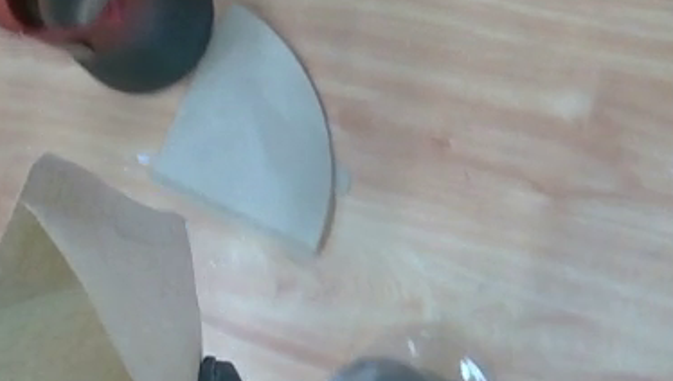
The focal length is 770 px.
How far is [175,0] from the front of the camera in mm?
422

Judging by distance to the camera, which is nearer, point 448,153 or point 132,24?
point 132,24

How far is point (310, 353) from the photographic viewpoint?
0.45 meters

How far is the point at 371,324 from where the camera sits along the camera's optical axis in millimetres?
445

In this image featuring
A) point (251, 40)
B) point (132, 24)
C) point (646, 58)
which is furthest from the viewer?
point (251, 40)

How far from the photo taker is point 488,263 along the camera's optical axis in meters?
0.44

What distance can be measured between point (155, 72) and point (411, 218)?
167mm

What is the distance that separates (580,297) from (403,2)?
0.18 m

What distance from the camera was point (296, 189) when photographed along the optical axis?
0.45m

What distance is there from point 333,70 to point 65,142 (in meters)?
0.18

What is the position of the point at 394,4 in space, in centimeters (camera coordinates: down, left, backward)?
(-10.1, -2.9, -45.0)

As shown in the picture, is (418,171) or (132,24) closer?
(132,24)

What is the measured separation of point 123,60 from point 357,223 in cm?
15.8

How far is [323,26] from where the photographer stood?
456 millimetres

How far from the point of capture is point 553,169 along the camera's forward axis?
434mm

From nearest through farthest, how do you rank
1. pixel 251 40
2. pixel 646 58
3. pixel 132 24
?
1. pixel 132 24
2. pixel 646 58
3. pixel 251 40

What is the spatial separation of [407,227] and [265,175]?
0.09 meters

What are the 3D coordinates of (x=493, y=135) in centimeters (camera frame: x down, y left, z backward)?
(-2.8, -8.1, -43.9)

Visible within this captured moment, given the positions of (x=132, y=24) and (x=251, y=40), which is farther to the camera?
(x=251, y=40)

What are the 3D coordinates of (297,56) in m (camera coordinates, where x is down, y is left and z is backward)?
(-0.076, 0.024, -0.458)

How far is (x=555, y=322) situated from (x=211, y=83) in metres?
0.23

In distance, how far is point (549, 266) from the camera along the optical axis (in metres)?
0.43

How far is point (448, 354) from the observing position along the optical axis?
43.8 cm
